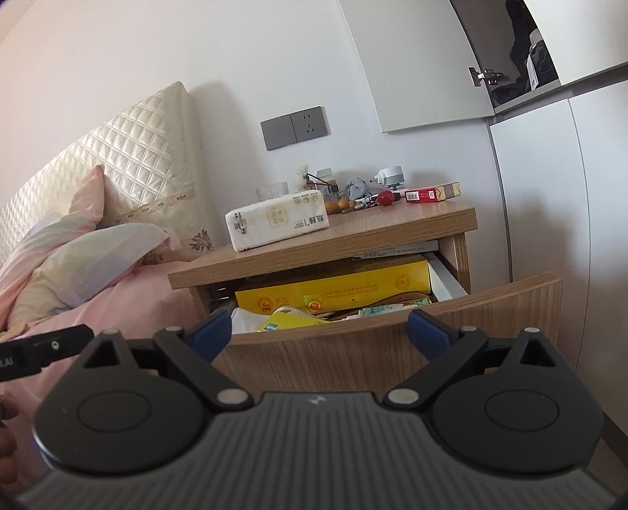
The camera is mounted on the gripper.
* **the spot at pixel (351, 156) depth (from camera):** 30.0 inches
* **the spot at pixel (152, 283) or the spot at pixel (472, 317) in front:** The spot at pixel (472, 317)
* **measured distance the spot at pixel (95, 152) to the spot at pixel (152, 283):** 21.6 inches
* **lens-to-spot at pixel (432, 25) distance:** 25.0 inches
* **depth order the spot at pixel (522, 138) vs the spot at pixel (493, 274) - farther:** The spot at pixel (493, 274)
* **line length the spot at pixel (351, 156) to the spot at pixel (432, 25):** 19.4 inches
